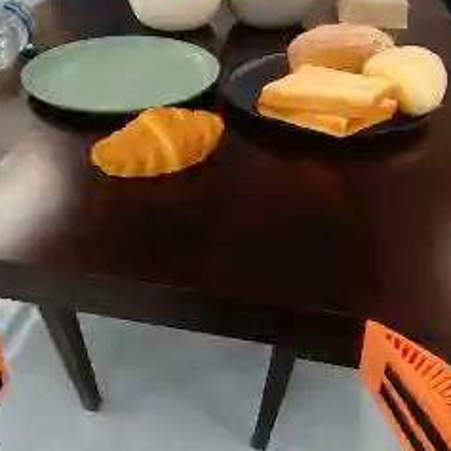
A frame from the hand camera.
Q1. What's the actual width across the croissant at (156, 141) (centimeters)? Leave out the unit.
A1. 6.5

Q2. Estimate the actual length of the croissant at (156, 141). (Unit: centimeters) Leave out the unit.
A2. 12.1

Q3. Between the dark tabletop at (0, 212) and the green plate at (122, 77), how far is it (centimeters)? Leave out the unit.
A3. 29.8

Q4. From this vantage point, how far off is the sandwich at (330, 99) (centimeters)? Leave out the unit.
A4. 45.0

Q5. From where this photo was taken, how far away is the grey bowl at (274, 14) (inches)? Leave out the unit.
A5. 28.9

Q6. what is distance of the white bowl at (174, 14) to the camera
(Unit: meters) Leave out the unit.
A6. 0.724

